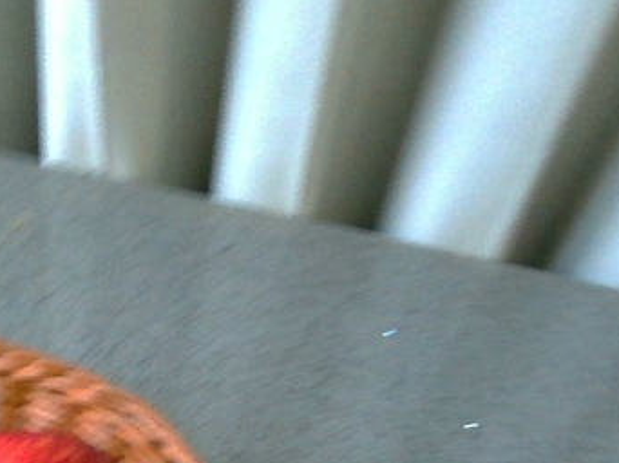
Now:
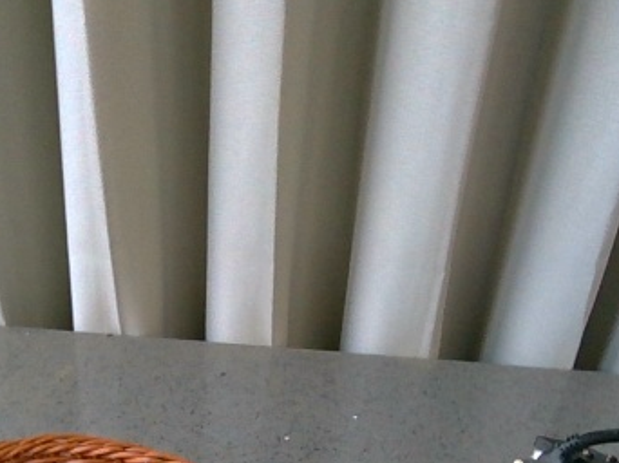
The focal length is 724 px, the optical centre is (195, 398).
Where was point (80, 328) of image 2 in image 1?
[52, 157]
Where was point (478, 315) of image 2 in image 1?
[568, 211]
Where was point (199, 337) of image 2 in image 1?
[204, 189]
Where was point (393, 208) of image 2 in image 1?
[497, 46]
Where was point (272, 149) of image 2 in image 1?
out of view
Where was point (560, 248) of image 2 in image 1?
out of view
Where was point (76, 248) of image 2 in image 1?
[51, 47]
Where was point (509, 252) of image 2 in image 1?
out of view
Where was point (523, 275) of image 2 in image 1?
out of view
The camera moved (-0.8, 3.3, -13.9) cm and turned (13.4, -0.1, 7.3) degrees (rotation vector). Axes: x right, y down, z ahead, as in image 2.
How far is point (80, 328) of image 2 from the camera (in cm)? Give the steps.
Match in image 1: (52, 157)
Lens distortion: small
Corrected for the turn = (52, 157) rotated by (-13.4, 0.1, -7.3) degrees = (42, 353)
Disparity in x = 42 - 80 = -38 px
Pixels from centre = 42 - 195 = -153 px
Depth = (focal length × move right - pixels from centre × move ahead) / disparity = (724 × (-0.8) - (-153) × (-13.9)) / (-38) = (-579.2 - 2126.7) / (-38) = -2705.9 / (-38) = 71.2 cm
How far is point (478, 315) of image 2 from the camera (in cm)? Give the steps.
Match in image 1: (568, 211)
Lens distortion: small
Corrected for the turn = (568, 211) rotated by (-13.4, 0.1, -7.3) degrees = (540, 340)
Disparity in x = 540 - 478 = 62 px
Pixels from centre = 540 - 195 = 345 px
Depth = (focal length × move right - pixels from centre × move ahead) / disparity = (724 × (-0.8) - 345 × (-13.9)) / 62 = (-579.2 - (-4795.5)) / 62 = 4216.3 / 62 = 68.0 cm
